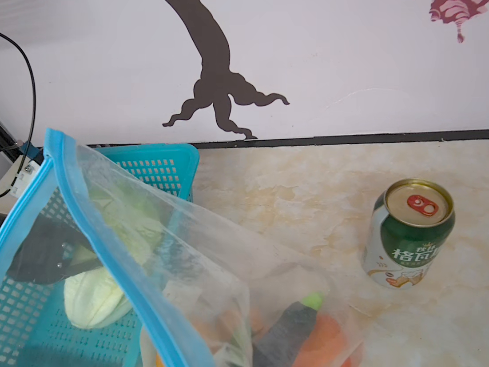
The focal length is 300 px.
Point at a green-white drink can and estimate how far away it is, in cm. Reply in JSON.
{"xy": [408, 236], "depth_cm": 27.1}
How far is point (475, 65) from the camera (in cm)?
41.0
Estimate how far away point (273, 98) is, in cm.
52.2
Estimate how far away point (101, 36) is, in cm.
51.7
